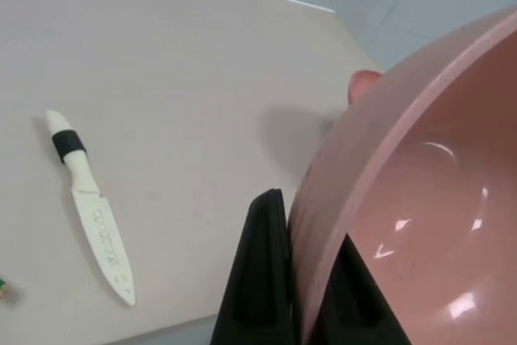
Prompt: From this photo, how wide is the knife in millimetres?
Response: About 26 millimetres

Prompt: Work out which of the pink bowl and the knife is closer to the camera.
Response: The pink bowl

